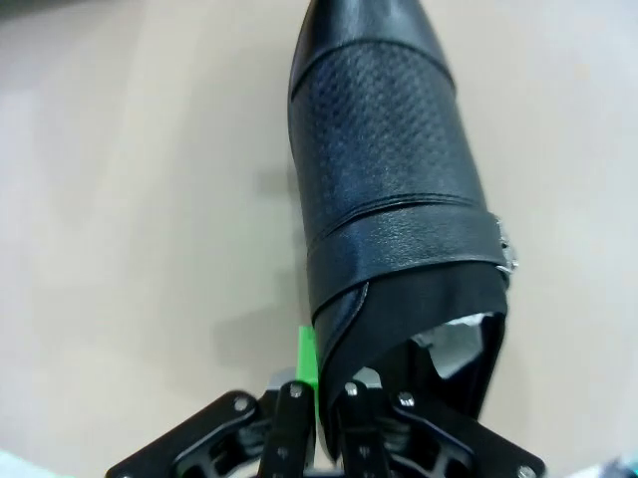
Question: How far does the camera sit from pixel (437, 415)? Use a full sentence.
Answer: Along the camera's viewing axis, pixel (437, 415) is 8.8 cm out.

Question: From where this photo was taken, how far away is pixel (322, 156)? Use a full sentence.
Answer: In camera coordinates, pixel (322, 156) has a depth of 11.9 cm.

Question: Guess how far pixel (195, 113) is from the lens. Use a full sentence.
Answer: In this image, the depth of pixel (195, 113) is roughly 19.4 cm.

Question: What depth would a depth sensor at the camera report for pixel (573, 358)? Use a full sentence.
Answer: The distance from the camera to pixel (573, 358) is 23.4 cm.

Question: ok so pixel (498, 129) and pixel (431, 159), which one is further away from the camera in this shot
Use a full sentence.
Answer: Of pixel (498, 129) and pixel (431, 159), the one farther from the camera is pixel (498, 129).

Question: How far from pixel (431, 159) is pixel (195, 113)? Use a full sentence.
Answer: distance from pixel (195, 113) to pixel (431, 159) is roughly 14.7 cm

